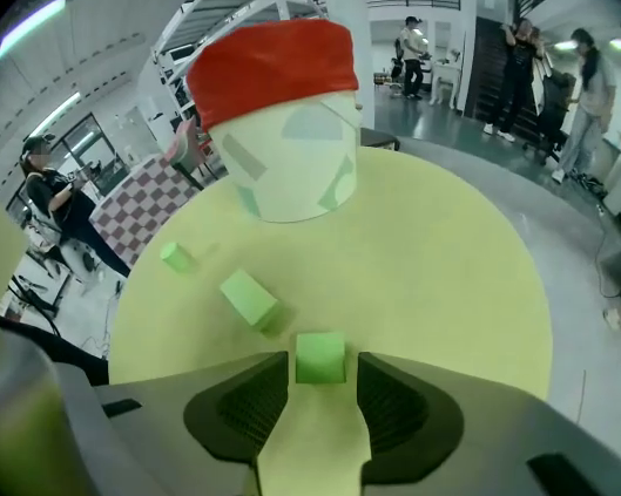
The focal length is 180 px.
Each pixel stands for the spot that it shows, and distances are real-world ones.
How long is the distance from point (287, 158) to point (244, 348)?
0.552ft

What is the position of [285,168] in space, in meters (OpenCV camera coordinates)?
(-0.024, -0.076, 0.161)

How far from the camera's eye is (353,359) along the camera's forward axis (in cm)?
10.7

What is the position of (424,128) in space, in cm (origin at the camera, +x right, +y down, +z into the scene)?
(109.9, -122.6, 139.3)

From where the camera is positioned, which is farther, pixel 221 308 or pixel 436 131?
pixel 436 131

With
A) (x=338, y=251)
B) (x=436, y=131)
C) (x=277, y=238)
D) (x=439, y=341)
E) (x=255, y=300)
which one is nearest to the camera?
(x=439, y=341)

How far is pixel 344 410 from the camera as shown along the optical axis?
8.6 cm

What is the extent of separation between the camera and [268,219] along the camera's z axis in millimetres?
219

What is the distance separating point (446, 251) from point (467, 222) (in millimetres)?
62

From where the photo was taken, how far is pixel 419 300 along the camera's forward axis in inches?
4.75

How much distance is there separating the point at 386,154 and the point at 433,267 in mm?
254

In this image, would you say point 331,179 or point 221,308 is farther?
point 331,179

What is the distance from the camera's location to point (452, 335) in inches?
3.78

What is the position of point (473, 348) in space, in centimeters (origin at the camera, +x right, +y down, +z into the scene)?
(11.7, 7.1, 8.4)

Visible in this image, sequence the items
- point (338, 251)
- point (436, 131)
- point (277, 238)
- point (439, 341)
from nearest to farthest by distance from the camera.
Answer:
point (439, 341), point (338, 251), point (277, 238), point (436, 131)

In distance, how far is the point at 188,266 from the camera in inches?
8.07

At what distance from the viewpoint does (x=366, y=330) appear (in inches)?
4.61

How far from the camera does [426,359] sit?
0.302 ft

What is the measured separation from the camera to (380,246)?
16.4cm

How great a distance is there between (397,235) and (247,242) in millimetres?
170

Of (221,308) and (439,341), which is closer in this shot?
(439,341)

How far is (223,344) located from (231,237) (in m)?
0.132

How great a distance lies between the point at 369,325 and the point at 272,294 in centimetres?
8.7
